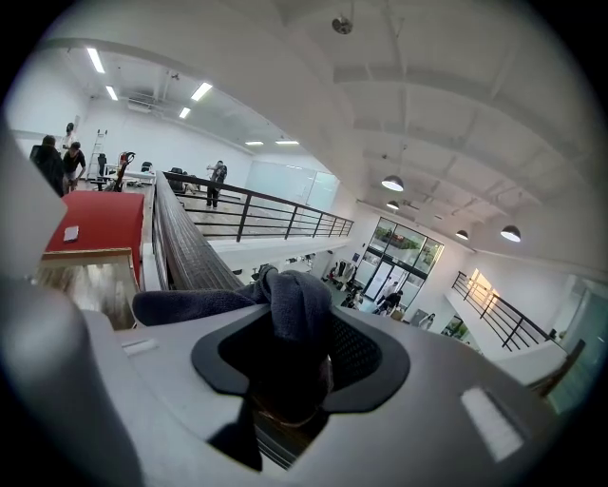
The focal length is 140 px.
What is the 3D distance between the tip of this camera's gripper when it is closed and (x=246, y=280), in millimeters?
6327

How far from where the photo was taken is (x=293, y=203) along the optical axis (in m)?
2.880

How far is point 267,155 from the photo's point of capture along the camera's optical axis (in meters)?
6.020

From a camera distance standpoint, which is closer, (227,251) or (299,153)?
(227,251)

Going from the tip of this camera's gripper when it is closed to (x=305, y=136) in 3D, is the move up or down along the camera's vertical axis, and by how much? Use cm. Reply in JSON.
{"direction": "up", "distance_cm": 200.5}

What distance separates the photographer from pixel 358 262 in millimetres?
7105

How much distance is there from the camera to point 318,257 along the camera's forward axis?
303.64 inches

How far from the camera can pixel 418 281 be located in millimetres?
5727

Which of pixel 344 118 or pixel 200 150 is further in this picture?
pixel 200 150

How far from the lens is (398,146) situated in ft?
9.781

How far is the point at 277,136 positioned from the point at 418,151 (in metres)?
4.876

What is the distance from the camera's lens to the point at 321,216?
4063 mm

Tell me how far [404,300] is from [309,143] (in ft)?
25.641

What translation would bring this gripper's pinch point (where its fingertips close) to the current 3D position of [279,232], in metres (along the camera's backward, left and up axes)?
(-3.156, 0.542, 0.222)

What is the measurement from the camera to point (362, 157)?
435.1 centimetres

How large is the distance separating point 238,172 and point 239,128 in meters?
2.171

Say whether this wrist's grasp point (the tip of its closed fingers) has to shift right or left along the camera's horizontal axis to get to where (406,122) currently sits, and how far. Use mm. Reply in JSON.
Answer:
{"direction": "right", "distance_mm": 2166}

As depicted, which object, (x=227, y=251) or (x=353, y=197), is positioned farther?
(x=353, y=197)

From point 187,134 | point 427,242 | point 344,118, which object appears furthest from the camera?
point 427,242

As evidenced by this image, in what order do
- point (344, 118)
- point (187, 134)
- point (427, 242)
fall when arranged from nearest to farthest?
point (344, 118), point (187, 134), point (427, 242)

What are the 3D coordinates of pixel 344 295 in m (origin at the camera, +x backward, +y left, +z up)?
(-6.772, -2.030, -2.767)

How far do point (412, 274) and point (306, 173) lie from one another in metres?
6.676

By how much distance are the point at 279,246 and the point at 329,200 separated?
2720 millimetres

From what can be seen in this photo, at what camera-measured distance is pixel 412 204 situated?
4.868 metres

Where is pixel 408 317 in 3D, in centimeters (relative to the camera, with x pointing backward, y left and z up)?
(-569.3, -516.6, -383.0)

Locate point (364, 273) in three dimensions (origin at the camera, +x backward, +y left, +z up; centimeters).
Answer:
(-707.6, -316.4, -175.1)

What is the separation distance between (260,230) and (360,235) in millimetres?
5695
